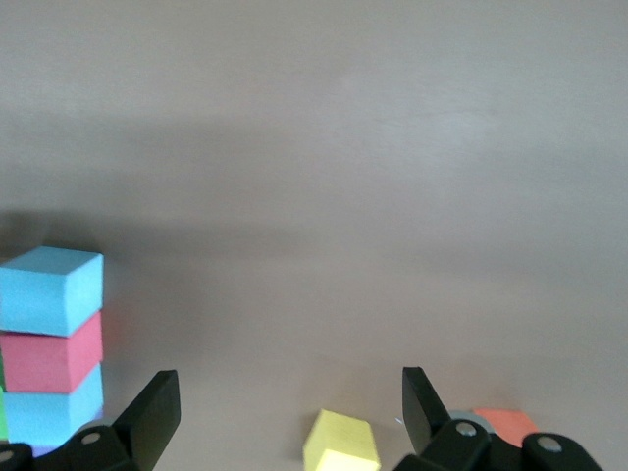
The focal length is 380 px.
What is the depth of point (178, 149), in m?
0.36
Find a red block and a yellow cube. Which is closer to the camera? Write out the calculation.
Red block: pixel (42, 363), depth ≈ 34.7 cm
Yellow cube: pixel (340, 442), depth ≈ 40.6 cm
Depths: 34.7 < 40.6
Answer: red block
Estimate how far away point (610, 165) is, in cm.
38.4
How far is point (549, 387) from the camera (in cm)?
45.5
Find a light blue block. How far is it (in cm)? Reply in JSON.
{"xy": [51, 287], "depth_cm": 32.7}
